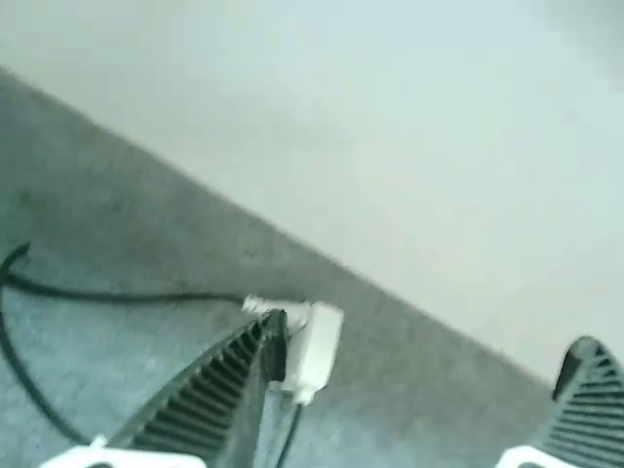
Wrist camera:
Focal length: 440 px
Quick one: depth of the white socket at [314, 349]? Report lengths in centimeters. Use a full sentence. The depth of the white socket at [314, 349] is 23.9 cm.
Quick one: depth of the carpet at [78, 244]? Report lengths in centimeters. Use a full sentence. The depth of the carpet at [78, 244] is 23.5 cm.
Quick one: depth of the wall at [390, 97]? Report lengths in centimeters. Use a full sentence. The depth of the wall at [390, 97] is 21.1 cm.
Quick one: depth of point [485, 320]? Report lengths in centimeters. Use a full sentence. The depth of point [485, 320] is 31.6 cm.
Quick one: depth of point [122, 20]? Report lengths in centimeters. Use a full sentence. The depth of point [122, 20] is 22.3 cm.
